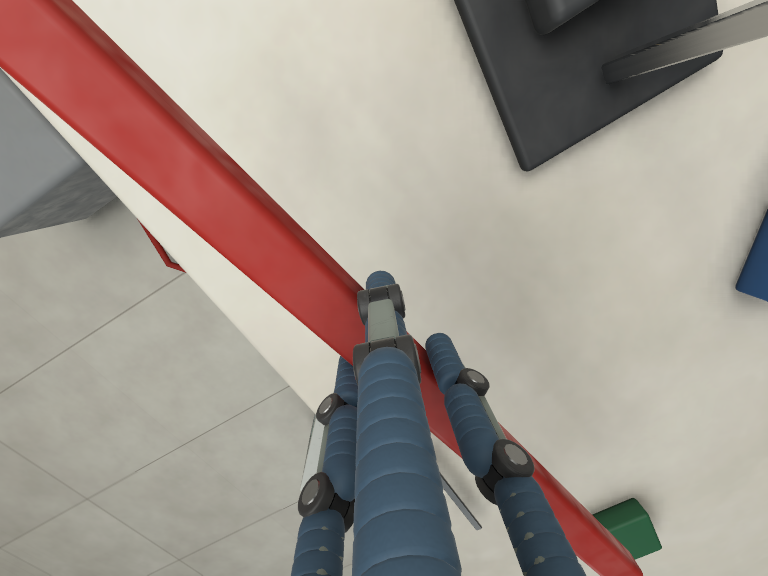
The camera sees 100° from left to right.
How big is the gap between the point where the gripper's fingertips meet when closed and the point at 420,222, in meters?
0.17

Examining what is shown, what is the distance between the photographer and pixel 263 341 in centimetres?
35.3

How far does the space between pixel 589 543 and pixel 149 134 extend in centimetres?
38.2

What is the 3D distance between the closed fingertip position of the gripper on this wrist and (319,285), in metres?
0.05

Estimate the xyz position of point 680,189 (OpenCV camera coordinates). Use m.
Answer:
(0.294, -0.098, 0.320)

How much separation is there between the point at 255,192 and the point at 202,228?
26 mm

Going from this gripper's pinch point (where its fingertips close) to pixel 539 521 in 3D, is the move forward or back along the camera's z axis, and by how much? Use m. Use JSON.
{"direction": "back", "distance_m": 0.078}

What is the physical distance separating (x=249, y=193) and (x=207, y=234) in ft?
0.08

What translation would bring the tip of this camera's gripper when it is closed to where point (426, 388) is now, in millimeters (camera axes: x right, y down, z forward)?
(19, 25, 3)

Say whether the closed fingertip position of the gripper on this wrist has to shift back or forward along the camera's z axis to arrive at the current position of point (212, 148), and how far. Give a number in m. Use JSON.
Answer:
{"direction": "back", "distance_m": 0.044}

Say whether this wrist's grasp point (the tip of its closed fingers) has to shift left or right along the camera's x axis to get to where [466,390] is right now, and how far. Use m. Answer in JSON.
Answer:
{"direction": "right", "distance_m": 0.032}

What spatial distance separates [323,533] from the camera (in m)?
0.10

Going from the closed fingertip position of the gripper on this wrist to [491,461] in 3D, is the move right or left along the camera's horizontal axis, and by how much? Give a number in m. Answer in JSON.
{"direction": "right", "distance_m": 0.034}

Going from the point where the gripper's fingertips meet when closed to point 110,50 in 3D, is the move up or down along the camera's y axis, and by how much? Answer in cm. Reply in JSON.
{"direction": "up", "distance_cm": 11.3}

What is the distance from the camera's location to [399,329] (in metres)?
0.11

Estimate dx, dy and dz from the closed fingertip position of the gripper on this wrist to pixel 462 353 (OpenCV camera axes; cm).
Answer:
(8.7, 4.7, 20.2)

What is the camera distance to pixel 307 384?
0.38 metres

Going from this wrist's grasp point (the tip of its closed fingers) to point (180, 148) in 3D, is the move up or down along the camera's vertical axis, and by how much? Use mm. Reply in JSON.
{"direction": "up", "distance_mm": 81}

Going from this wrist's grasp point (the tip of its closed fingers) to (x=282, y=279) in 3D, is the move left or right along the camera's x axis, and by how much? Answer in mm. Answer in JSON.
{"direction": "left", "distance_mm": 50}

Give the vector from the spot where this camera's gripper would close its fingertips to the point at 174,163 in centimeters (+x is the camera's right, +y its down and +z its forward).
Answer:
(-8.4, -7.7, -5.2)
